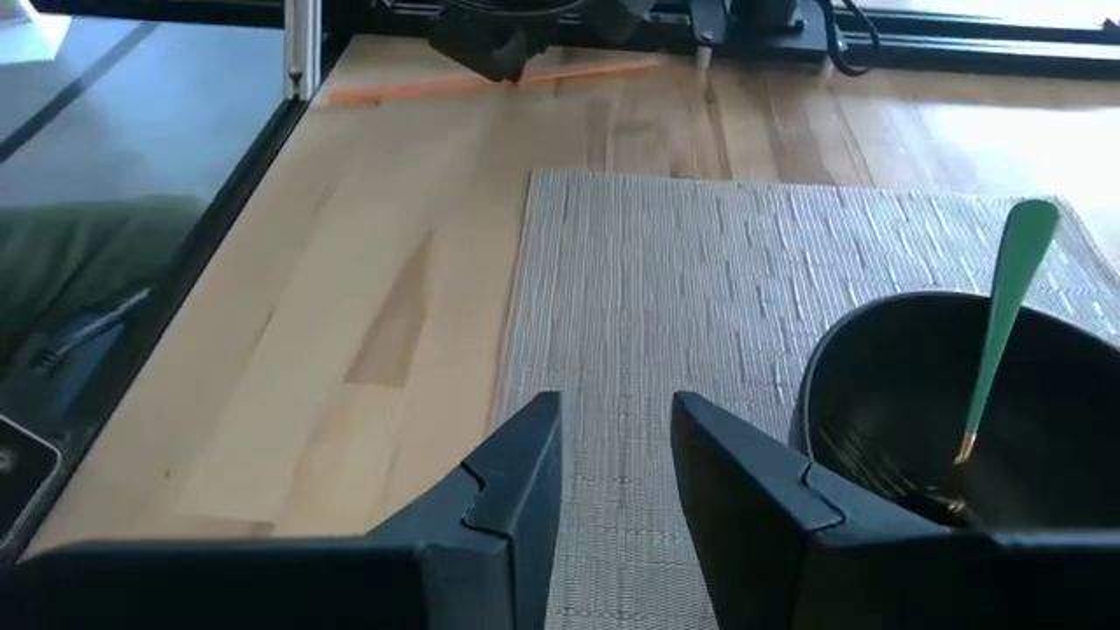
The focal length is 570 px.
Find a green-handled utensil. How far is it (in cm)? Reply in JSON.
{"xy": [998, 324], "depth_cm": 22.2}
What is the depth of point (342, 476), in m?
0.251
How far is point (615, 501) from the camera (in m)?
0.247
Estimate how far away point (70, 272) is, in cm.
32.2
